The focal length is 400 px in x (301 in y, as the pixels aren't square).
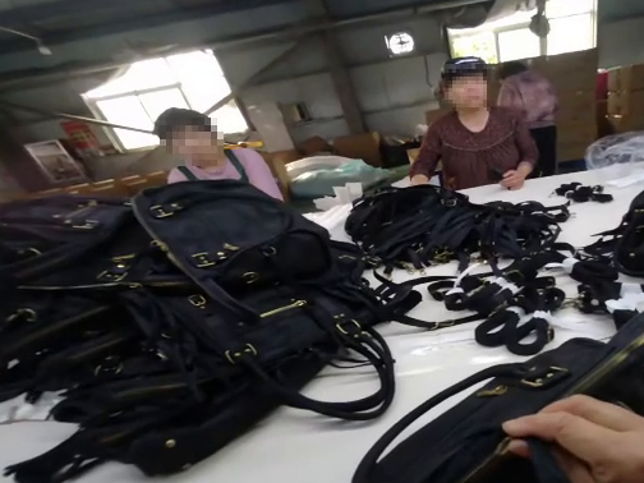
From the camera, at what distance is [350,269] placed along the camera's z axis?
76.1 centimetres

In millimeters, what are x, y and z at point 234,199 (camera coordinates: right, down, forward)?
(-145, -94, 768)

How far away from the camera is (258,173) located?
1679 mm

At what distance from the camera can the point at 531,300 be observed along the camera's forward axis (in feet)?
1.918

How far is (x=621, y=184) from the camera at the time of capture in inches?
46.87

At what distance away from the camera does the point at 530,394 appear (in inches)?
10.79

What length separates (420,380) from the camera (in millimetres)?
522

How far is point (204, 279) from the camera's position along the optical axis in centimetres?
59.5

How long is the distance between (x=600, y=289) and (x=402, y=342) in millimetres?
340

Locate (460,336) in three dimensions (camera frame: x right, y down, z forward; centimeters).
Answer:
(21.7, 19.9, 58.9)

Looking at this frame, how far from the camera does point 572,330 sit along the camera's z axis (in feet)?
1.690

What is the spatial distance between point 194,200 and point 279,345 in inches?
14.73

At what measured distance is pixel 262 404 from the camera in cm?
53.0

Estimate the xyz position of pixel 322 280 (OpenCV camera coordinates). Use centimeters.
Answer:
(0.4, 8.8, 67.8)
